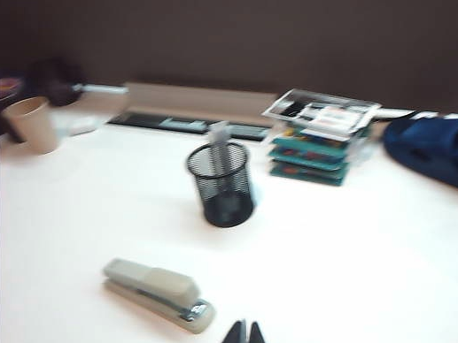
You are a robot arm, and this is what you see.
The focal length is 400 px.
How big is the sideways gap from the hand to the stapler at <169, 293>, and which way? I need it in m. 0.123 m left
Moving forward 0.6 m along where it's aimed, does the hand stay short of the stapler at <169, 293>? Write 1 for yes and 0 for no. 0
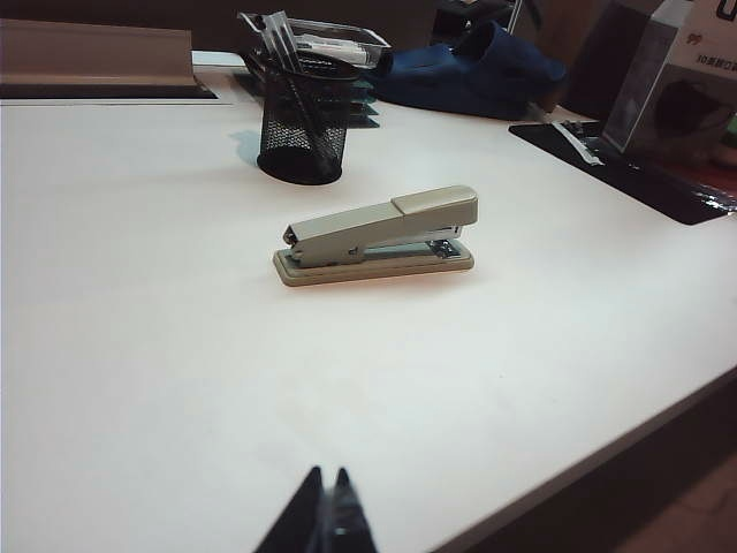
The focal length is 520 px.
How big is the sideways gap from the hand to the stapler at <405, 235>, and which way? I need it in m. 0.027 m right
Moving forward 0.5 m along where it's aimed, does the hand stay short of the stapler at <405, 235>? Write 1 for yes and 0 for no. 0
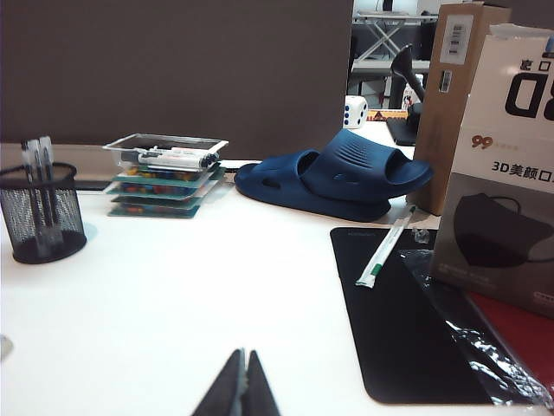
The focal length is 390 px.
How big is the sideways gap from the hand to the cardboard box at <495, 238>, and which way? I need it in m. 0.209 m right
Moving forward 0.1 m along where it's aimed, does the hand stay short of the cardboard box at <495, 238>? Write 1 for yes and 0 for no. 1
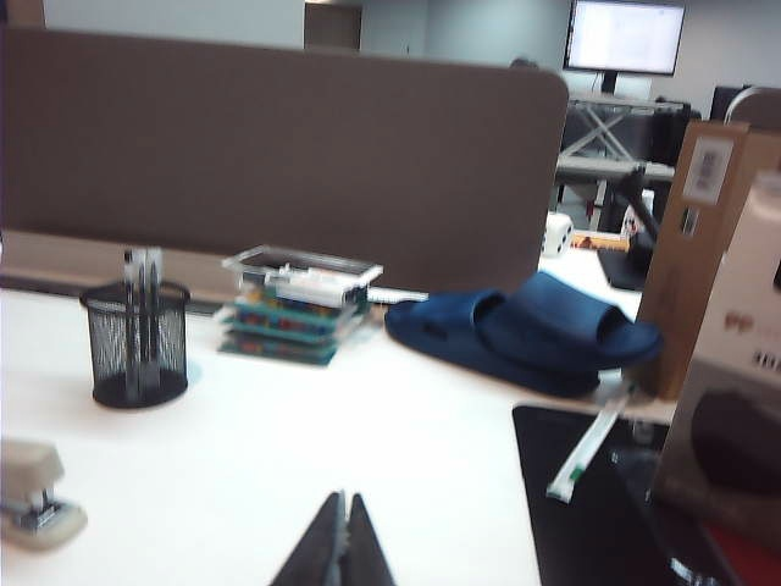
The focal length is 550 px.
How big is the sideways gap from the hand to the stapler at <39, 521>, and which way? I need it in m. 0.224 m left
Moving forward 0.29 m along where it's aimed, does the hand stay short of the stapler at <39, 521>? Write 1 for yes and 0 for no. 0
